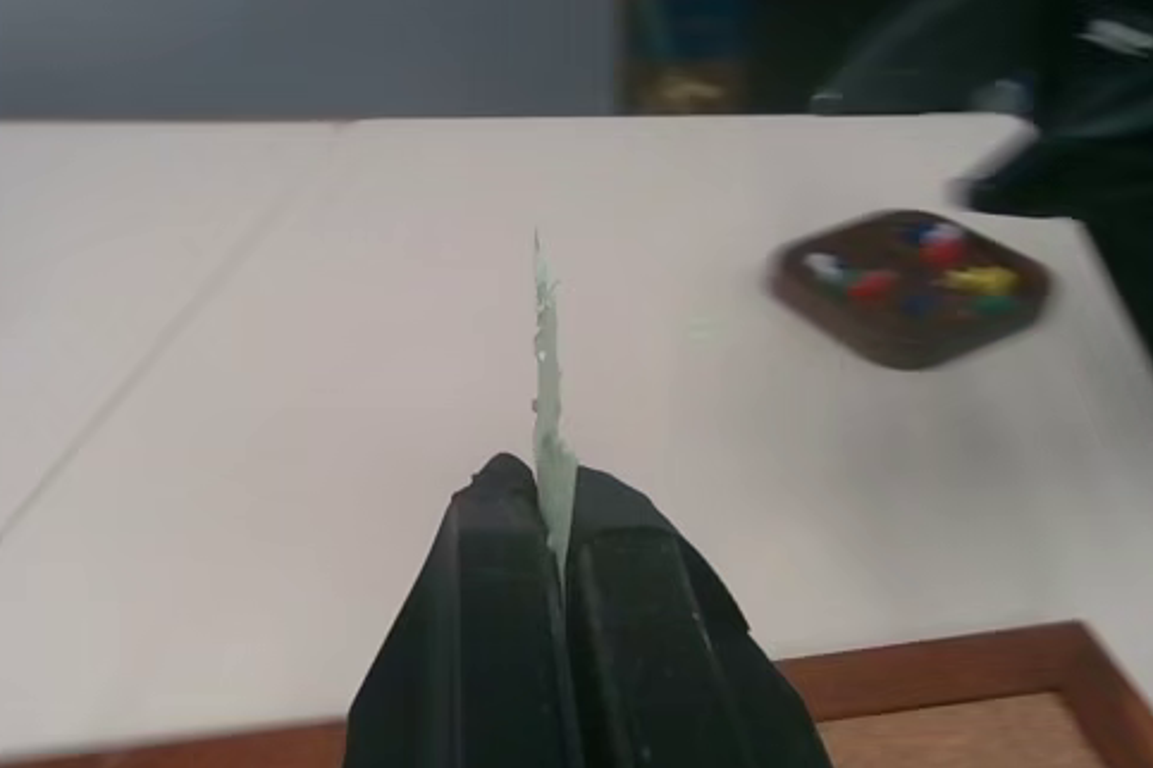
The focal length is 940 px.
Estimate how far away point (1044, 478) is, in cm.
30.0
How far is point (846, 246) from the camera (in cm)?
39.2
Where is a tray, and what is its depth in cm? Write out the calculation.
Pixel: (803, 282)
Edges: (803, 238), (1005, 336)
Size in pixels = sqrt((1005 - 803)^2 + (336 - 238)^2) = 225 px
True size ≈ 8.9 cm
Depth = focal length * true size / size in pixels = 940 * 8.9 / 225 = 37.2 cm
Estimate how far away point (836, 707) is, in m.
0.228
